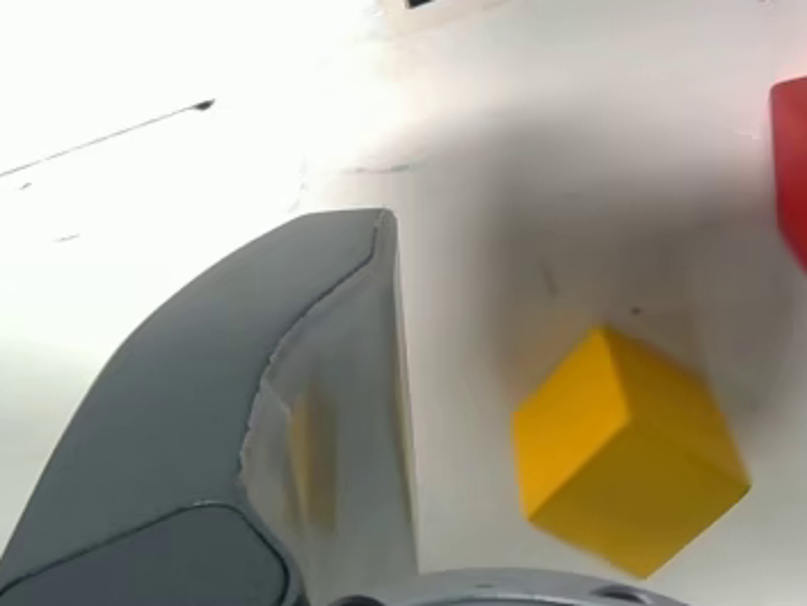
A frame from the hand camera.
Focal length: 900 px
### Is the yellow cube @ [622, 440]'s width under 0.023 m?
No

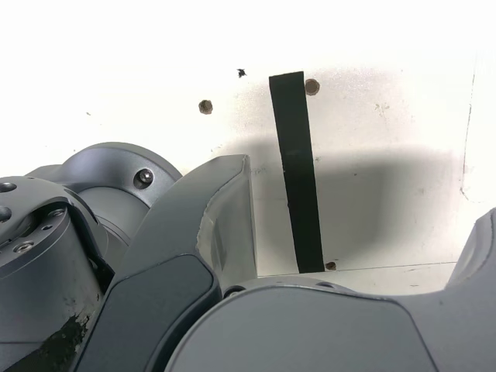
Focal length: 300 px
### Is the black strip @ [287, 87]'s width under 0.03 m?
Yes

